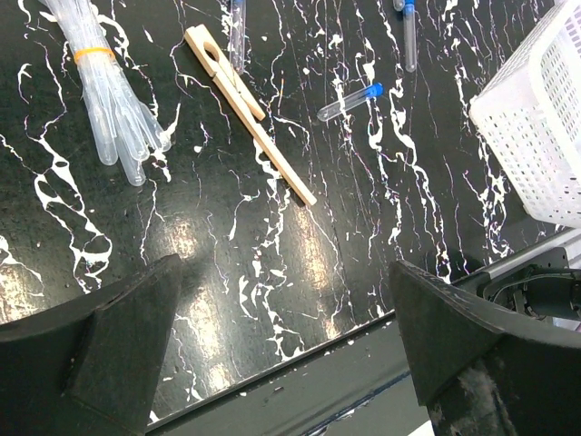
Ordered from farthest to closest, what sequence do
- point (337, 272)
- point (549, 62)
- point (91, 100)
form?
point (549, 62)
point (337, 272)
point (91, 100)

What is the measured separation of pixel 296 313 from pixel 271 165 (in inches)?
5.34

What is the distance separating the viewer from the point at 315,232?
1.102 feet

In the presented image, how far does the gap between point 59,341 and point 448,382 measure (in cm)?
9.5

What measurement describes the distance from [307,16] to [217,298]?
28.2 centimetres

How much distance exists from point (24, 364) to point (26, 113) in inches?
9.62

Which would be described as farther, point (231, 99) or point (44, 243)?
point (231, 99)

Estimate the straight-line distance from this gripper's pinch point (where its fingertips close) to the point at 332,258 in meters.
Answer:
0.198

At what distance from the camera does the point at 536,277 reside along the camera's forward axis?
438mm

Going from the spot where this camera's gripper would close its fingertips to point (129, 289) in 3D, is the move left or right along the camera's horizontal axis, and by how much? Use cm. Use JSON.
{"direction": "left", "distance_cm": 4.6}

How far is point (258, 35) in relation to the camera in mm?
322

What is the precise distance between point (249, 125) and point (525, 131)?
1.000ft

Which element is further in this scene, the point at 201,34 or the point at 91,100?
the point at 201,34

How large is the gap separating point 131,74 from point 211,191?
10.8cm

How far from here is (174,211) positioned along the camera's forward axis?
0.914 ft

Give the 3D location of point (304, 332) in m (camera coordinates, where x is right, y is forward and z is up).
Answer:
(0.012, 0.324, -0.102)

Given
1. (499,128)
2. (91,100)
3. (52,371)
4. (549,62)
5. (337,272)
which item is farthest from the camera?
(549,62)

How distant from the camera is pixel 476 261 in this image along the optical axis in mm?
438

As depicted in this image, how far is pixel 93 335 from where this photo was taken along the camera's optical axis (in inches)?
3.20

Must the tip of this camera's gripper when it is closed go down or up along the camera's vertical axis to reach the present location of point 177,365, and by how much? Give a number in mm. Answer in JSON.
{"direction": "down", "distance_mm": 92}

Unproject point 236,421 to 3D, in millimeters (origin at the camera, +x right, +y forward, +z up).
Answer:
(-45, 287, -164)

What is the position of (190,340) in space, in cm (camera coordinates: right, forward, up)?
(-8.0, 27.8, -9.3)

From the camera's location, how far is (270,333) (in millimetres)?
309

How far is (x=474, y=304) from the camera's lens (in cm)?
9.7

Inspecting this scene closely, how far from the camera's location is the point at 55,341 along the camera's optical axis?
68 mm

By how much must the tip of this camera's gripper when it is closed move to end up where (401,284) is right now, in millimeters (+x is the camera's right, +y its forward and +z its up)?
(44, -13, -5)
